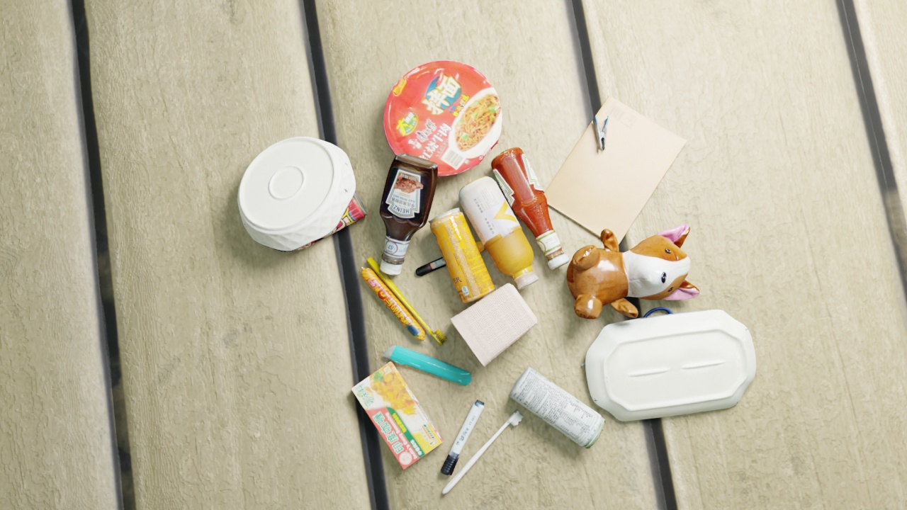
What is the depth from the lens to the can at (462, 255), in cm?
104.1
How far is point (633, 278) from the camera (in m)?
0.940
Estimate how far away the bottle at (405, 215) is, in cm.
104.6
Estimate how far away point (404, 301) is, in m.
1.072
